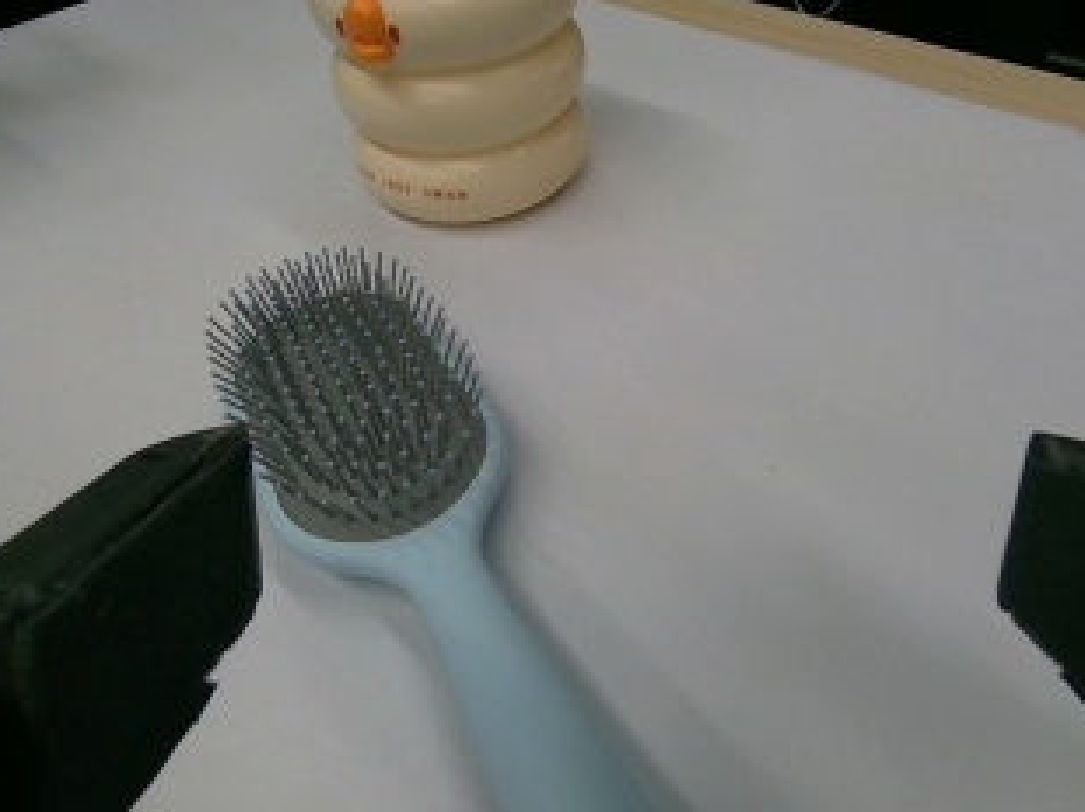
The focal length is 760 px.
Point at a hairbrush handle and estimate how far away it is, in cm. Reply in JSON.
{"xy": [554, 764], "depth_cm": 17.4}
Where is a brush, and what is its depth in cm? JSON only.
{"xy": [344, 365], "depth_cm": 21.9}
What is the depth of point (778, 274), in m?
0.28
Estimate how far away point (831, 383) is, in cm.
24.7
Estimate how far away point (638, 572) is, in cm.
20.7
